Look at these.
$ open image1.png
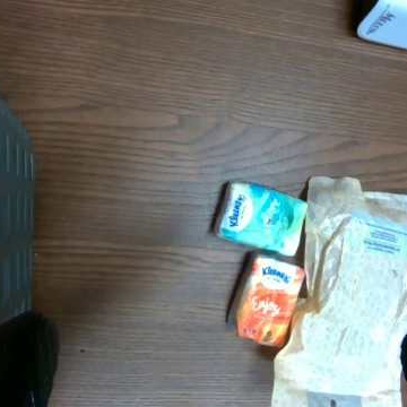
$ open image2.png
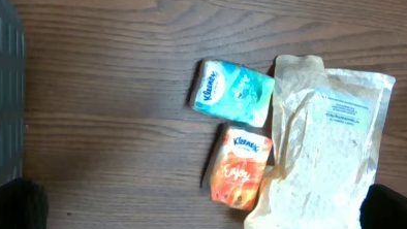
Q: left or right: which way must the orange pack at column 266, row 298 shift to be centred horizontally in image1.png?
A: Left.
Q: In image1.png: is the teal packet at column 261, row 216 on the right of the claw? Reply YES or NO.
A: YES.
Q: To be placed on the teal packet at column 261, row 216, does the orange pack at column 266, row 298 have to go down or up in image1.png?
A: Up.
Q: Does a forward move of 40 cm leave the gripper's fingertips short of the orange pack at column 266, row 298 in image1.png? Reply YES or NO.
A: NO.
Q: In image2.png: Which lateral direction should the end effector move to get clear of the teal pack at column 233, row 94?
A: Left.
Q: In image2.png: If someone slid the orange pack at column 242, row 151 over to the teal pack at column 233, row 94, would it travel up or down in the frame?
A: Up.
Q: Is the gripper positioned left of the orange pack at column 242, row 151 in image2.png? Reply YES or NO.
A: YES.
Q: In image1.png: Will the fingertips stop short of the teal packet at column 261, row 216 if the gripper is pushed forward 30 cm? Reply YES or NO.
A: NO.
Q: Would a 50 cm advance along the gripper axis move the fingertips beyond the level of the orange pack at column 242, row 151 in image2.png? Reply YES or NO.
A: YES.
